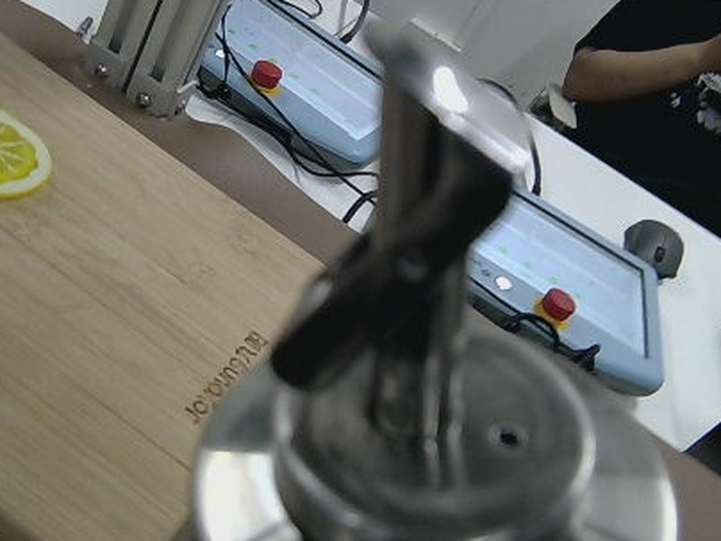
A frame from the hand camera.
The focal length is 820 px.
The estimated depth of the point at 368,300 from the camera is 6.0 inches.
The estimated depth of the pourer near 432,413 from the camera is 6.8 inches.
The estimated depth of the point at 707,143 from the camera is 63.7 inches.
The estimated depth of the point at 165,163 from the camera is 18.3 inches.
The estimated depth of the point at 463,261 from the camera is 5.9 inches.
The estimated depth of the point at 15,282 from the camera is 13.8 inches.
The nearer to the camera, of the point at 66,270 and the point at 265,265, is the point at 66,270.
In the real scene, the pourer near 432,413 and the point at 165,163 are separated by 13.0 inches, point to point.
